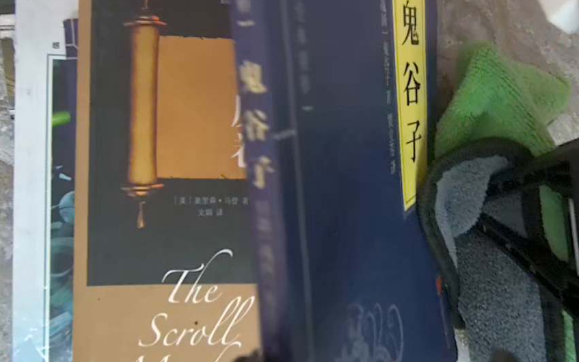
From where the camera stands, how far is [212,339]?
0.228m

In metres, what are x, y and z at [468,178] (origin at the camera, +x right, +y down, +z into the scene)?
(0.074, -0.001, 0.180)

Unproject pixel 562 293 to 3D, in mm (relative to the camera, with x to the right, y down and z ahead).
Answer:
(102, 40, 163)

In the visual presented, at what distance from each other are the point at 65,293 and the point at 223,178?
101mm

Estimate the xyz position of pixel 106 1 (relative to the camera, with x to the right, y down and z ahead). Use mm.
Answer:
(-78, -75, 211)

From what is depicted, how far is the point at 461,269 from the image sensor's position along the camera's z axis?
196 millimetres

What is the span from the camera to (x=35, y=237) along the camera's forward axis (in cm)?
25.6

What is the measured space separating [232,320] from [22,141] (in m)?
0.128

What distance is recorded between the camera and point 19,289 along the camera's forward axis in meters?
0.261

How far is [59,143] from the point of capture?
24.3cm

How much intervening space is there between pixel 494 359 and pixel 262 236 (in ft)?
0.160

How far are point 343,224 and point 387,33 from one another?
2.80 inches

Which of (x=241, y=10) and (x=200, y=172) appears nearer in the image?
(x=241, y=10)

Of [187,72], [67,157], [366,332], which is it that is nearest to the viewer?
[366,332]

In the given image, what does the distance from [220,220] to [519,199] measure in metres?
0.131

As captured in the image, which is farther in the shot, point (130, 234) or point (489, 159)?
point (130, 234)

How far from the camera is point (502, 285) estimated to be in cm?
18.5

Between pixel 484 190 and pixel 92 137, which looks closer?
pixel 484 190

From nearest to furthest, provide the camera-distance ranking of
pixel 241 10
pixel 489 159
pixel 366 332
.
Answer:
pixel 241 10
pixel 366 332
pixel 489 159

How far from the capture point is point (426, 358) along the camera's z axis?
0.188 m

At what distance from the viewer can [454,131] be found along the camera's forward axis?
0.195m

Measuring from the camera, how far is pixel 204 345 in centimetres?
22.9
